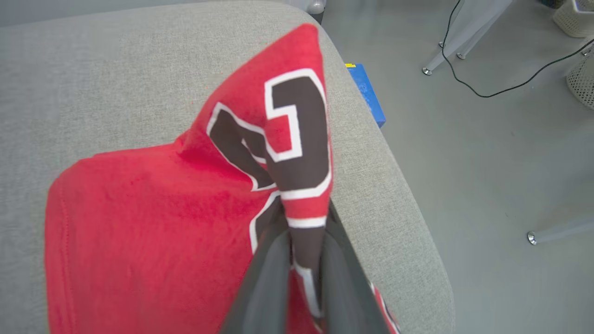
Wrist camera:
Comparing the spot at pixel 336,109 and the spot at pixel 185,112, the smaller distance from the camera belongs to the spot at pixel 185,112.
From the camera, the spot at pixel 508,298 is more distant than the spot at pixel 246,37 by 433mm.
Checking the spot at pixel 435,305 against the spot at pixel 460,96, the one with less depth is the spot at pixel 435,305.
Straight-line distance, the spot at pixel 246,37 to the spot at pixel 435,305: 349mm.
The spot at pixel 383,152 is at a depth of 242mm.
In the real scene, the spot at pixel 383,152 and the spot at pixel 336,109 are separated by 71mm, point to point.
Going straight from the spot at pixel 185,112 to the spot at pixel 460,96 covers 1214mm.
